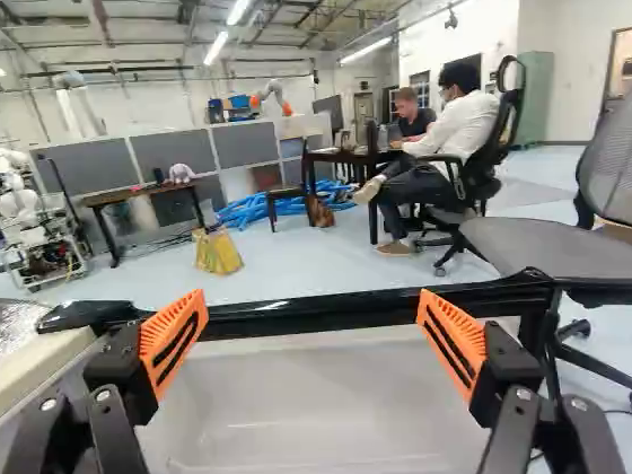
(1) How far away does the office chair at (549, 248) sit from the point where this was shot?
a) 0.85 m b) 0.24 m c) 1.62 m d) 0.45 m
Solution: a)
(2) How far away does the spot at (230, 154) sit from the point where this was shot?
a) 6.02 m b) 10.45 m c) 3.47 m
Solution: c)
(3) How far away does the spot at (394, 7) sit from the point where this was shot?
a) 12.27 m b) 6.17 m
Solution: b)
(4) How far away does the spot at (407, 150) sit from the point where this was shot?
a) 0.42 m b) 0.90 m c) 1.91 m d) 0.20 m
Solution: c)
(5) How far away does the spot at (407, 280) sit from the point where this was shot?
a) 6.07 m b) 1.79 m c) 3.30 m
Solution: b)
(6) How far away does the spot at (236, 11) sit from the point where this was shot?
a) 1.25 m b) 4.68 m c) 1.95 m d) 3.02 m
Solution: b)
